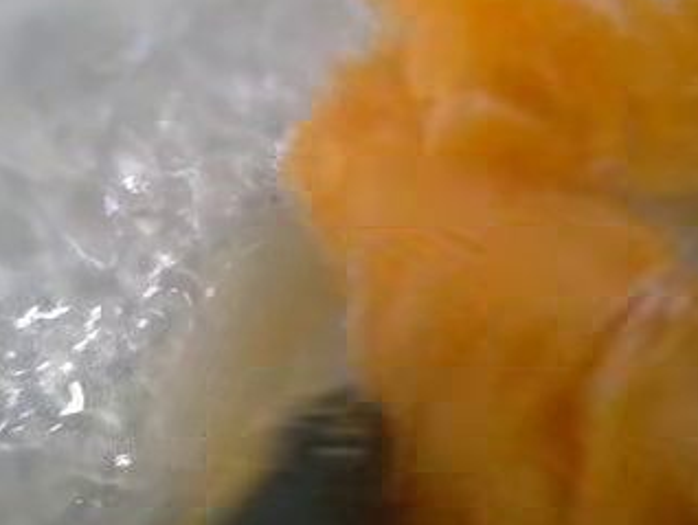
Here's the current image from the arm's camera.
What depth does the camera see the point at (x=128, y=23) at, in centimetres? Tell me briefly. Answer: The distance between the lens and the point at (x=128, y=23) is 13.3 centimetres.
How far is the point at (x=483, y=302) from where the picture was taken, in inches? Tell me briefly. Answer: The point at (x=483, y=302) is at a depth of 3.3 inches.
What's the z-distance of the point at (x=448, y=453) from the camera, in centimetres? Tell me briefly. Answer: The point at (x=448, y=453) is at a depth of 8.1 centimetres.
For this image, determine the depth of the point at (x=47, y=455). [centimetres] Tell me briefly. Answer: The point at (x=47, y=455) has a depth from the camera of 12.3 centimetres.
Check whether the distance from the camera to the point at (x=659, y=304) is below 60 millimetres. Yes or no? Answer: No.
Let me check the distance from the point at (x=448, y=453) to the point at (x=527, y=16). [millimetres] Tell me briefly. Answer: The 3D distance between the point at (x=448, y=453) and the point at (x=527, y=16) comes to 48 millimetres.
